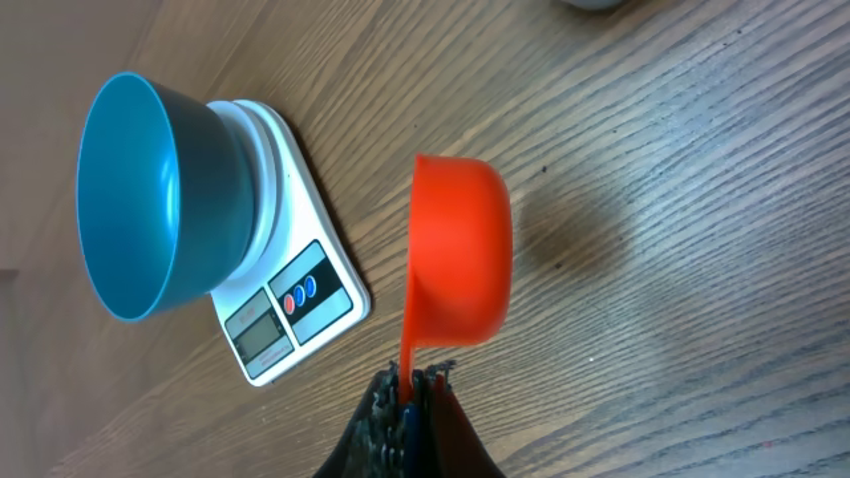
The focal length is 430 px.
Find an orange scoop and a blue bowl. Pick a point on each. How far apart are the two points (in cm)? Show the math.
Orange scoop: pixel (461, 247), depth ≈ 11.9 cm
Blue bowl: pixel (164, 170), depth ≈ 36.3 cm
Gap across the image ≈ 23.6 cm
Depth gap = 36.3 - 11.9 = 24.4 cm
Straight-line distance = √(gap across the image² + depth gap²) = √(23.6² + 24.4²) = 33.9 cm
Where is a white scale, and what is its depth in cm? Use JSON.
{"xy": [290, 299], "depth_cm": 31.9}
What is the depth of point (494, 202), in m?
0.126
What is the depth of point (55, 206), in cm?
68.4
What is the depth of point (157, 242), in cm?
36.3
